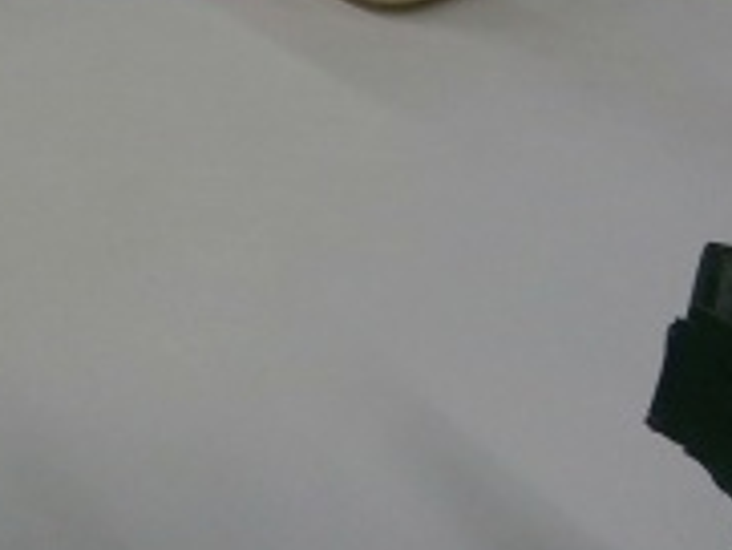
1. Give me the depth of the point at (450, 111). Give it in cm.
29.4 cm.
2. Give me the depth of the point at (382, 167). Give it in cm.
26.4 cm.
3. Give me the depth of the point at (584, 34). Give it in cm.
35.1 cm.
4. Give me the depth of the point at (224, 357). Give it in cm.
19.9 cm.
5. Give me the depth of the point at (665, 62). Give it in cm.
34.2 cm.
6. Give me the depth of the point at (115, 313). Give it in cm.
20.4 cm.
